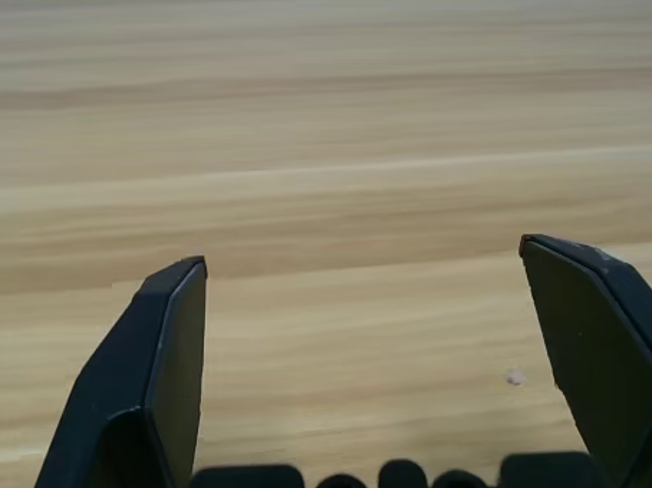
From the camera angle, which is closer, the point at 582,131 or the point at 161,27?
the point at 582,131

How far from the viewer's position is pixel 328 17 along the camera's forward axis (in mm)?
453

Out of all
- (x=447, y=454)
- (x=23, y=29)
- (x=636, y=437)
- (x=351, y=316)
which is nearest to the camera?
(x=636, y=437)

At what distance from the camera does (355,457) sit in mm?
187

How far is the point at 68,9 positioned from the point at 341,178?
314mm

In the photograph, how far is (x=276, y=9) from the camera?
462mm

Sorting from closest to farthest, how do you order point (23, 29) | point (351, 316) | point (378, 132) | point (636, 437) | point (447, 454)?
point (636, 437) → point (447, 454) → point (351, 316) → point (378, 132) → point (23, 29)

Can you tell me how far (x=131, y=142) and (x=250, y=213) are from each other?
0.098m

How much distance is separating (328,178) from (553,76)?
193 millimetres

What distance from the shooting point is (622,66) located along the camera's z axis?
410 millimetres

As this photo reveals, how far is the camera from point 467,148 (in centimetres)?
33.6

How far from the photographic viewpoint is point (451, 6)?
0.469 metres

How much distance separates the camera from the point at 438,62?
1.320ft

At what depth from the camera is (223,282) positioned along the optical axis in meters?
0.247

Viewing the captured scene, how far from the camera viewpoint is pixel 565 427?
20.1 centimetres

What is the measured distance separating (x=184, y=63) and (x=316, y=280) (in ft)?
0.728

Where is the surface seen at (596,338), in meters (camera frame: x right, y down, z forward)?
(0.045, 0.016, 0.096)

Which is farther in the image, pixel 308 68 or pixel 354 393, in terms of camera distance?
pixel 308 68

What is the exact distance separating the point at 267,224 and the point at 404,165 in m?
0.091

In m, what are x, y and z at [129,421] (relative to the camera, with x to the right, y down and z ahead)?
(-0.026, 0.024, 0.075)

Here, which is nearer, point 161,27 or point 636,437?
point 636,437

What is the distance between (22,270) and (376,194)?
0.580 ft

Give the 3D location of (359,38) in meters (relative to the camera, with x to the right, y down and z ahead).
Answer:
(0.025, -0.156, 0.429)
